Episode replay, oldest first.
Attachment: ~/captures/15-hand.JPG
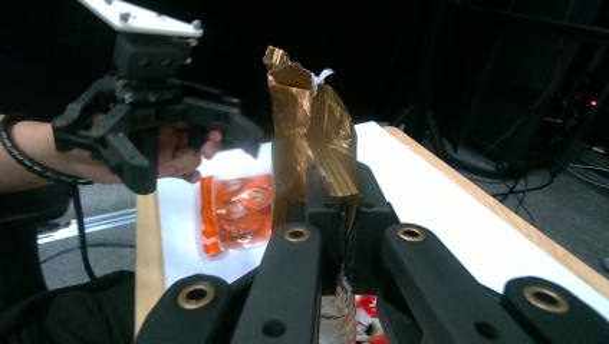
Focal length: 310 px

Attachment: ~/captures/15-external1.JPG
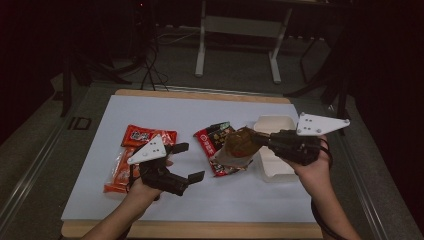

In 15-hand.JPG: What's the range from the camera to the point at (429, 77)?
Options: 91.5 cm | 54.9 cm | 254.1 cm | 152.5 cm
152.5 cm
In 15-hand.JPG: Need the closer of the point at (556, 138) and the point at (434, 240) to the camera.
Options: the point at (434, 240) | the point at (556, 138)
the point at (434, 240)
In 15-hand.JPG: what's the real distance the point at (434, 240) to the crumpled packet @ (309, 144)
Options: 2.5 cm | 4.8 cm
4.8 cm
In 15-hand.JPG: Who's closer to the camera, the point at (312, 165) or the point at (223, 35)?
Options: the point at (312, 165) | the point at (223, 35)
the point at (312, 165)
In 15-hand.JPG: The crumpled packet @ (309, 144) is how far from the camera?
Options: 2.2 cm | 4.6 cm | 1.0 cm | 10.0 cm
10.0 cm
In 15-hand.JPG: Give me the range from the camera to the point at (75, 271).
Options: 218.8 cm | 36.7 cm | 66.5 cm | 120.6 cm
120.6 cm
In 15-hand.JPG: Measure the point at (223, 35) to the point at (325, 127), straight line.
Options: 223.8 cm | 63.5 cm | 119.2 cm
119.2 cm
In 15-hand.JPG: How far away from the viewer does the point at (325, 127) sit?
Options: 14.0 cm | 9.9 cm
9.9 cm
